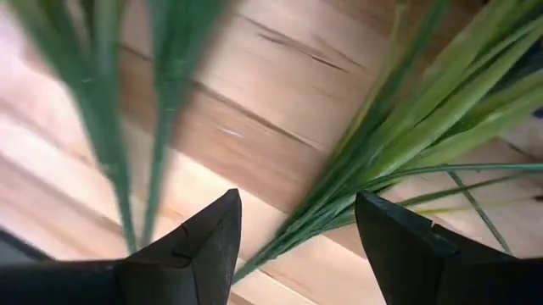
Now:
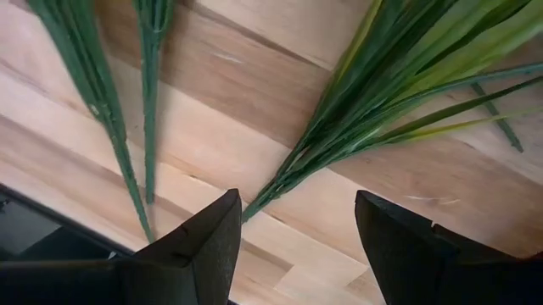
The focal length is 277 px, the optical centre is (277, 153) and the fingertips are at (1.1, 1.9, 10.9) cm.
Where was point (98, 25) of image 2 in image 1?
[120, 100]
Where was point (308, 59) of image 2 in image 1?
[302, 140]
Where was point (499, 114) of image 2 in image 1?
[476, 203]
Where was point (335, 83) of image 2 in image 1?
[332, 159]
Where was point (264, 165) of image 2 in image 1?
[262, 227]
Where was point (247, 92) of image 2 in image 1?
[246, 161]
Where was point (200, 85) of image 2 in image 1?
[204, 152]
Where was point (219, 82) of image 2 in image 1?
[221, 151]
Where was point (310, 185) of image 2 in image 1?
[305, 250]
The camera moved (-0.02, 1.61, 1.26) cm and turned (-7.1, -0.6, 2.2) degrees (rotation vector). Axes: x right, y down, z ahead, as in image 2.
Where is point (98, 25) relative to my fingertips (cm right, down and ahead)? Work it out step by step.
Match in image 1: (120, 100)
Lens distortion: small
Corrected for the turn = (120, 100) rotated by (7.1, 0.6, -2.2) degrees = (116, 70)
Shift in y = 70 − 25 = 45 px
Pixels from centre = 70 − 153 = -83 px
Depth = (focal length × move down − pixels from centre × move ahead) ÷ shift = (277 × 1.61 − (-83) × 1.26) ÷ 45 = (445.97 − (-104.58)) ÷ 45 = 550.55 ÷ 45 = 12.2 cm
Right of the camera = (x − centre x) × depth ÷ focal length = (98 − 277) × 12.2 ÷ 277 = -7.9 cm
Down from the camera = (y − centre y) × depth ÷ focal length = (25 − 153) × 12.2 ÷ 277 = -5.6 cm
From the fingertips = (right, down, depth) − fingertips = (-7.9, -5.6, 12.2) − (1.1, 1.9, 10.9) = (-9.0, -7.5, 1.3) cm
Between the fingers? no
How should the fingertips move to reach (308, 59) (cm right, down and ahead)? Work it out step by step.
Match in image 1: (302, 140)
Lens distortion: small
Corrected for the turn = (302, 140) rotated by (7.1, 0.6, -2.2) degrees = (304, 104)
Shift in y = 104 − 59 = 45 px
Pixels from centre = 104 − 153 = -49 px
Depth = (focal length × move down − pixels from centre × move ahead) ÷ shift = (277 × 1.61 − (-49) × 1.26) ÷ 45 = (445.97 − (-61.74)) ÷ 45 = 507.71 ÷ 45 = 11.3 cm
Right of the camera = (x − centre x) × depth ÷ focal length = (308 − 277) × 11.3 ÷ 277 = 1.3 cm
Down from the camera = (y − centre y) × depth ÷ focal length = (59 − 153) × 11.3 ÷ 277 = -3.8 cm
From the fingertips = (right, down, depth) − fingertips = (1.3, -3.8, 11.3) − (1.1, 1.9, 10.9) = (0.2, -5.7, 0.4) cm
Between the fingers? no
